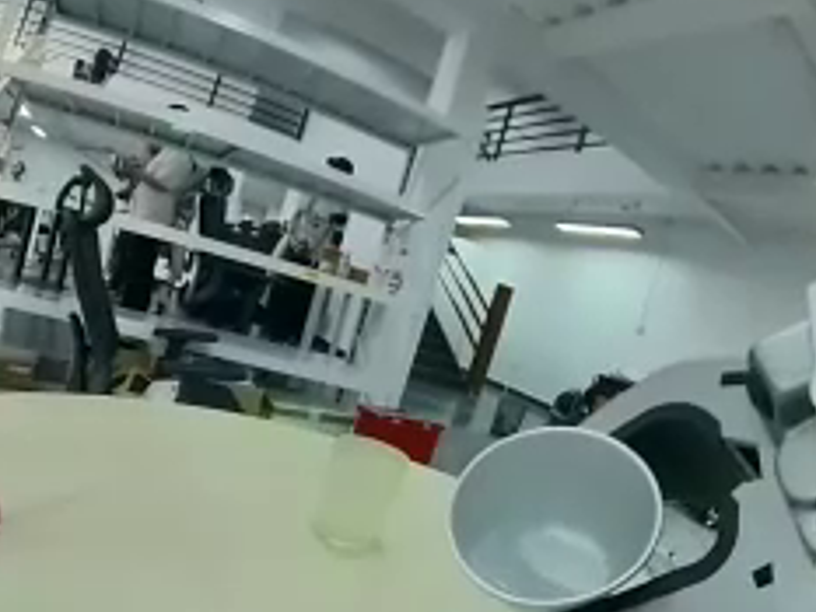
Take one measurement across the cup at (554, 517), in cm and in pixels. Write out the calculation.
Real span ≈ 8.2 cm
Edges: (458, 549), (657, 483)
Apparent span = sqrt((657 - 458)^2 + (549 - 483)^2) = 210 px
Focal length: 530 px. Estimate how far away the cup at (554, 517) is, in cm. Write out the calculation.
Depth = focal length * real span / apparent span = 530 * 8.2 / 210 = 20.7 cm
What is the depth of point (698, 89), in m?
2.730
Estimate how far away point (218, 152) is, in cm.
219.1
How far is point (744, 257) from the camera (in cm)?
430.2
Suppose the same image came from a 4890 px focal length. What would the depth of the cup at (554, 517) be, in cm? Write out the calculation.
Depth = focal length * real span / apparent span = 4890 * 8.2 / 210 = 190.9 cm
